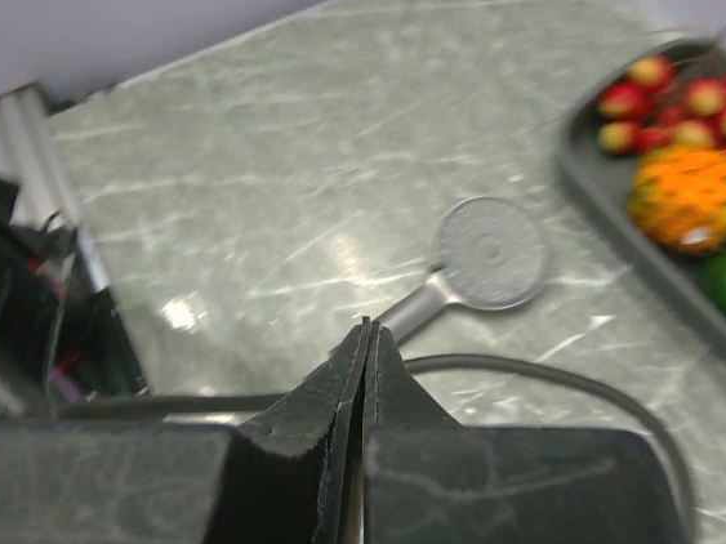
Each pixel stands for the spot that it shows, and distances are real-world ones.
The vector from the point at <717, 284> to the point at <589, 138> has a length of 0.205 m.
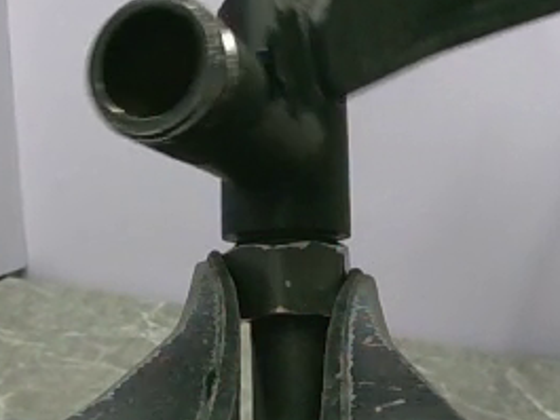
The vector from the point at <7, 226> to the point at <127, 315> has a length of 0.233 m.
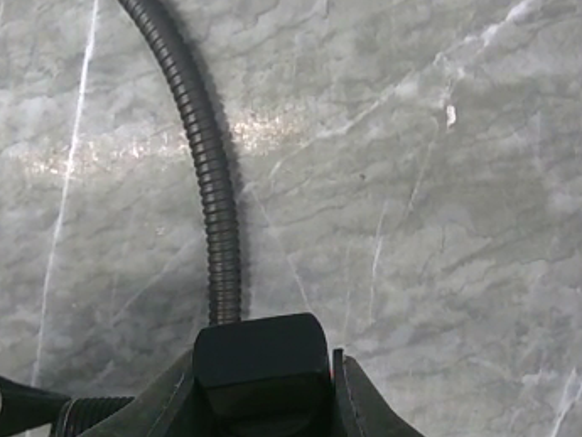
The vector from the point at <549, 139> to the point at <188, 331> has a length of 0.167 m.
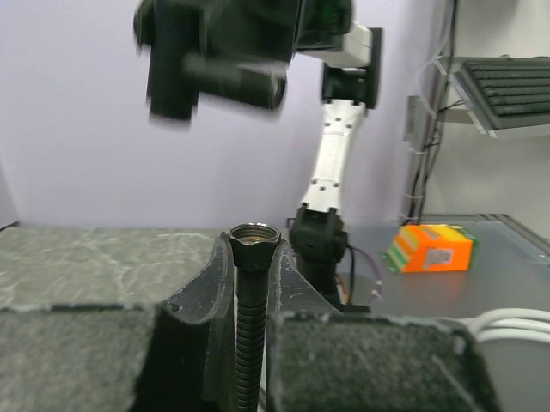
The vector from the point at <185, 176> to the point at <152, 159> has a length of 0.086 m.
